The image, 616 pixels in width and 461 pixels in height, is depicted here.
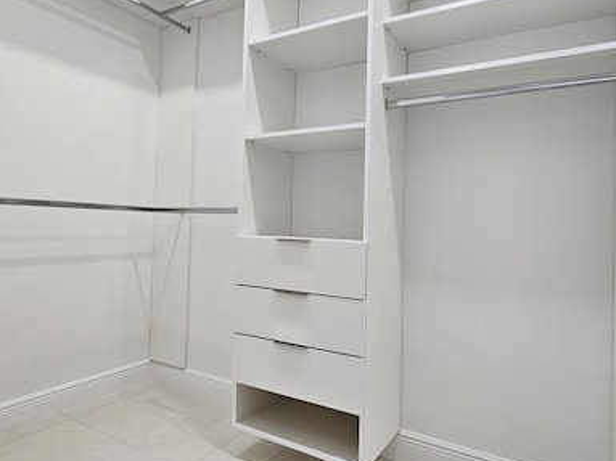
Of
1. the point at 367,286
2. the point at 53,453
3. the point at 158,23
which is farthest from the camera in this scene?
the point at 158,23

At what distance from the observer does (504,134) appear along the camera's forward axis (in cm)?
163

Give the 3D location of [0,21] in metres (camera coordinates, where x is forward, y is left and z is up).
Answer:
(1.90, 1.35, 0.93)

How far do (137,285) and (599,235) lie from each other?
2249 millimetres

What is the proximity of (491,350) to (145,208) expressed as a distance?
1.73m

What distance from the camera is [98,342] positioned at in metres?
2.36

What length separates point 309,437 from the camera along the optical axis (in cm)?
170

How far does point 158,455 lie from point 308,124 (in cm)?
156

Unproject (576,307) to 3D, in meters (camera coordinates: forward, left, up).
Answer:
(1.51, -0.92, -0.26)

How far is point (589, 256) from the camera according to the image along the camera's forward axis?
4.88 feet

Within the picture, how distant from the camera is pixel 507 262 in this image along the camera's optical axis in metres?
1.63

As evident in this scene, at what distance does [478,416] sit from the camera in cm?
168

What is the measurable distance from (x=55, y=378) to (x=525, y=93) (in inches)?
96.1

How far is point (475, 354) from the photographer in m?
1.69

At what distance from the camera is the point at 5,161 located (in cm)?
195

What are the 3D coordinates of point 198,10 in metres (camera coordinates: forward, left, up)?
(2.37, 0.60, 1.21)

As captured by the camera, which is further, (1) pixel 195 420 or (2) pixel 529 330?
(1) pixel 195 420

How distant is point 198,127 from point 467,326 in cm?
172

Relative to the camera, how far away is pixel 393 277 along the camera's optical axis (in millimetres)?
1722

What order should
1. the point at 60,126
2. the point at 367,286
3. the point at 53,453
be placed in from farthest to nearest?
1. the point at 60,126
2. the point at 53,453
3. the point at 367,286

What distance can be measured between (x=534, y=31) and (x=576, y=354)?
115 centimetres

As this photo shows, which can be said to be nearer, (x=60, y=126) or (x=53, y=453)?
(x=53, y=453)

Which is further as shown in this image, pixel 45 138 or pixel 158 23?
pixel 158 23
